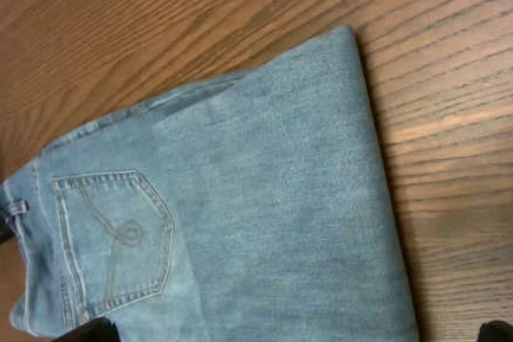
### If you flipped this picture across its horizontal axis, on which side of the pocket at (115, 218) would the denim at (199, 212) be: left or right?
right

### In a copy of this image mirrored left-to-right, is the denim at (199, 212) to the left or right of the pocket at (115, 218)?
left

